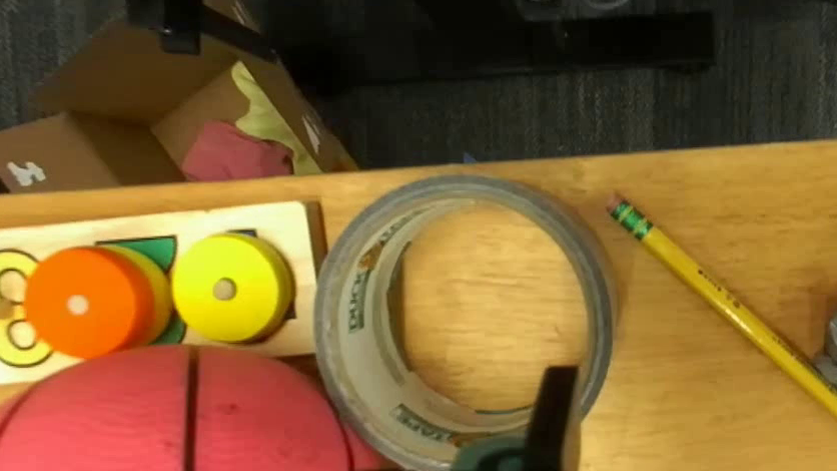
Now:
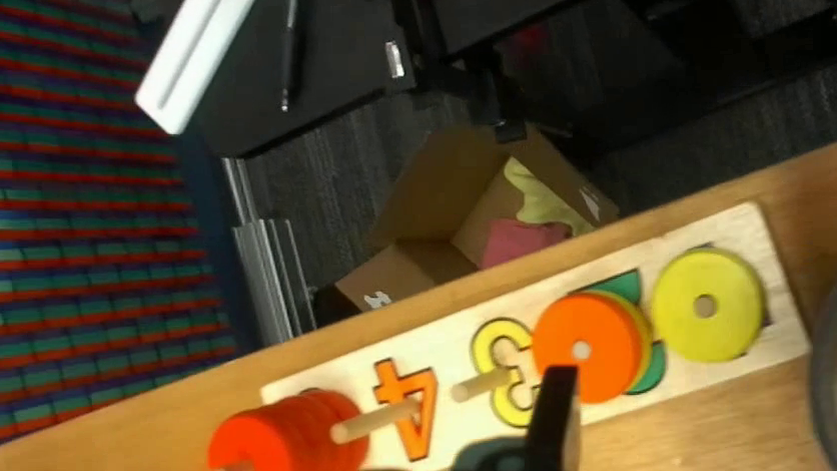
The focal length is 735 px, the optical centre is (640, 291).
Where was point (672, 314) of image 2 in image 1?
[189, 289]
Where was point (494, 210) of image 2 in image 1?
[211, 110]
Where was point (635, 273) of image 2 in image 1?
[172, 239]
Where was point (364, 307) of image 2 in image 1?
[7, 177]
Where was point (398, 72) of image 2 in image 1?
out of view
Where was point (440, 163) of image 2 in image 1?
[145, 41]
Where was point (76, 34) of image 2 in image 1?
out of view
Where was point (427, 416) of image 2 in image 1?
out of view
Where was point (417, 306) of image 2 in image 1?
out of view
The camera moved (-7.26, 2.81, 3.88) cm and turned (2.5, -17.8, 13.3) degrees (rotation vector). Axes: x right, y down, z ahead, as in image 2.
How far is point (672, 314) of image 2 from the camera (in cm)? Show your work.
Match in image 1: (189, 289)
Lens distortion: small
Corrected for the turn = (189, 289) rotated by (-2.5, 17.8, -13.3) degrees = (471, 386)
Shift in x = 471 - 672 = -201 px
Pixels from centre = 471 - 640 = -169 px
Depth = (focal length * move right - pixels from centre * move ahead) / shift = (735 * (-7.26) - (-169) * 3.88) / (-201) = (-5336.1 - (-655.72)) / (-201) = -4680.38 / (-201) = 23.3 cm
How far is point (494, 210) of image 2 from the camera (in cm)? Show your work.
Match in image 1: (211, 110)
Lens distortion: small
Corrected for the turn = (211, 110) rotated by (-2.5, 17.8, -13.3) degrees = (456, 229)
Shift in x = 456 - 494 = -38 px
Pixels from centre = 456 - 640 = -184 px
Depth = (focal length * move right - pixels from centre * move ahead) / shift = (735 * (-7.26) - (-184) * 3.88) / (-38) = (-5336.1 - (-713.92)) / (-38) = -4622.18 / (-38) = 121.6 cm
